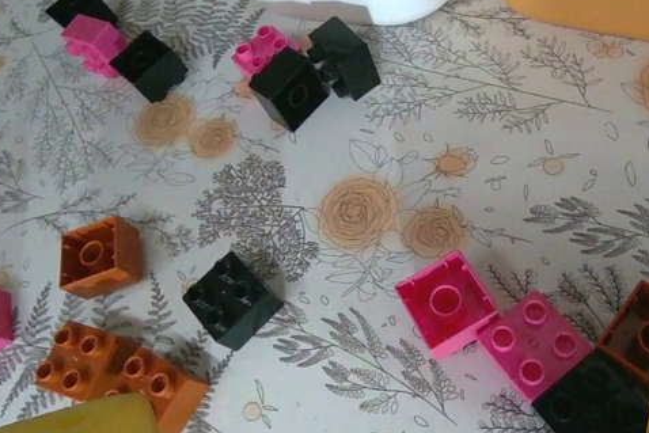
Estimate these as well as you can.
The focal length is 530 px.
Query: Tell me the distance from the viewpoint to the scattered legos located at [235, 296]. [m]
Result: It's 0.235 m away.
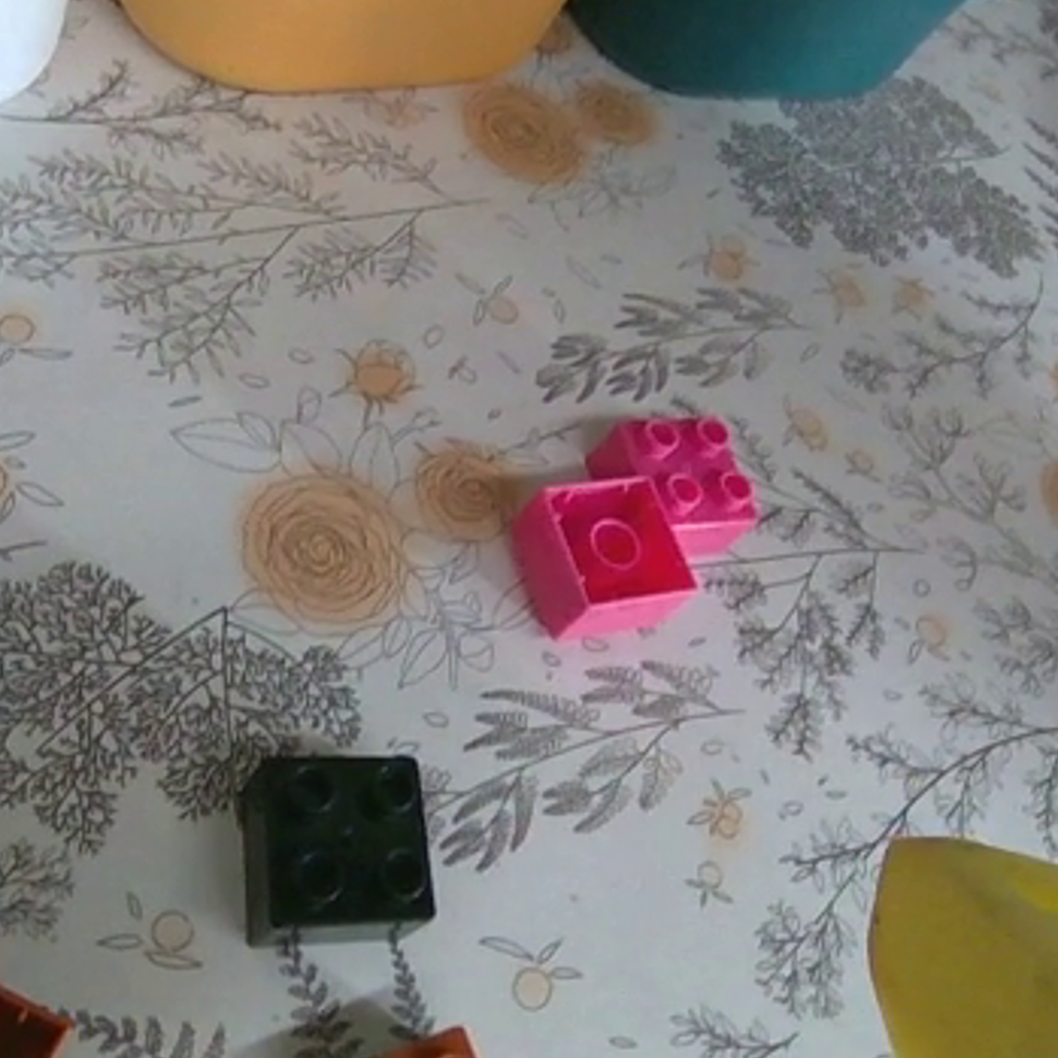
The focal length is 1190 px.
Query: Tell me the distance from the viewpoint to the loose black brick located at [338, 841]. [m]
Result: It's 0.219 m away.
